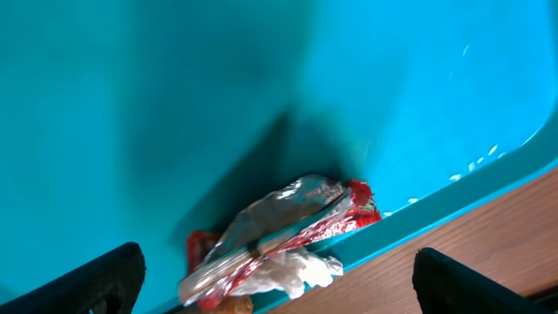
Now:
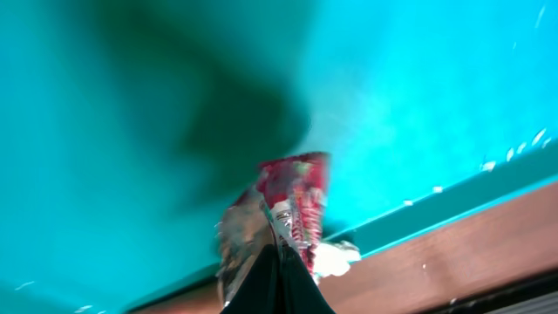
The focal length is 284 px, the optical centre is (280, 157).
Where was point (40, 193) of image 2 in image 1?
[65, 206]
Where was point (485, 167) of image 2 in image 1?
[452, 179]
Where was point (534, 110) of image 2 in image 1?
[482, 126]
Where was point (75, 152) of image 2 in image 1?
[98, 169]
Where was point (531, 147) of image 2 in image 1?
[489, 159]
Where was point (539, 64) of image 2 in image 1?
[474, 88]
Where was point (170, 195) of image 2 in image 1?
[175, 208]
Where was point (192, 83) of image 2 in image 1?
[194, 110]
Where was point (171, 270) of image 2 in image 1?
[173, 286]
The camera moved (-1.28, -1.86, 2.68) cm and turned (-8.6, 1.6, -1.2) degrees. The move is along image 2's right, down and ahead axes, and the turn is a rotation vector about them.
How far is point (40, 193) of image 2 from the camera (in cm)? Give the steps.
Same point in image 1: (65, 206)
Lens distortion: small
Without the rotation = (65, 206) rotated by (8.6, -1.6, 1.2) degrees = (55, 159)
Disparity in y = 159 - 193 = -34 px
Pixels from centre = 159 - 157 = 2 px
Depth = (focal length * move down - pixels from centre * move ahead) / disparity = (284 * (-1.86) - 2 * 2.68) / (-34) = (-528.24 - 5.36) / (-34) = -533.6 / (-34) = 15.7 cm
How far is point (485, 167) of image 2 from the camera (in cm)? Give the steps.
Same point in image 1: (452, 179)
Lens distortion: small
Without the rotation = (452, 179) rotated by (8.6, -1.6, 1.2) degrees = (441, 140)
Disparity in x = 441 - 485 = -44 px
Pixels from centre = 441 - 280 = 161 px
Depth = (focal length * move right - pixels from centre * move ahead) / disparity = (284 * (-1.28) - 161 * 2.68) / (-44) = (-363.52 - 431.48) / (-44) = -795 / (-44) = 18.1 cm
